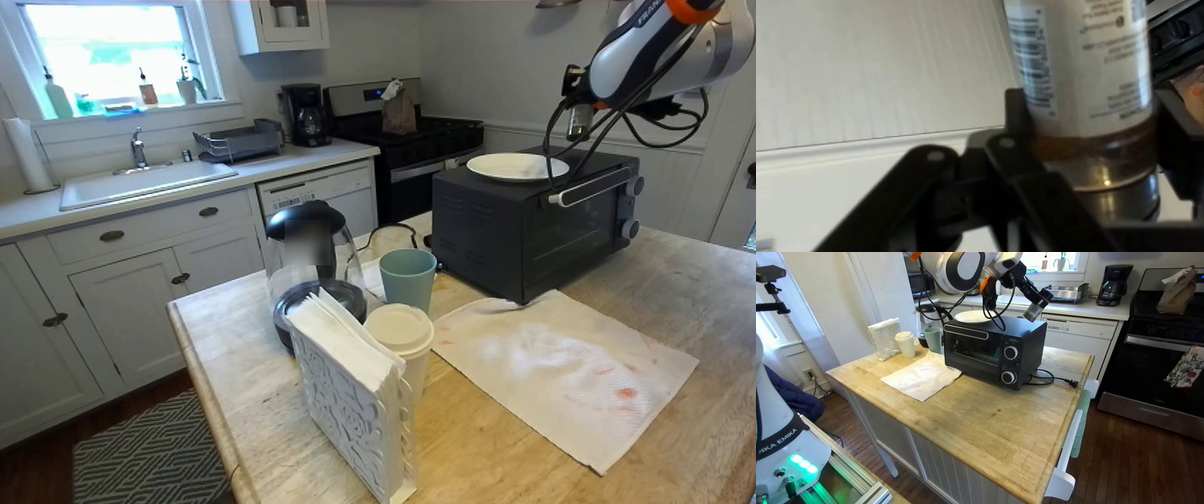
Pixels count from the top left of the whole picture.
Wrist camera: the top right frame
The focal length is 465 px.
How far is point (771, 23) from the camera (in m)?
1.307
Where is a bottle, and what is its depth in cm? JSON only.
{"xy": [1080, 43], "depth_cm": 13.0}
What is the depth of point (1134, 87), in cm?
13.7
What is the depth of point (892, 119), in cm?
143.6
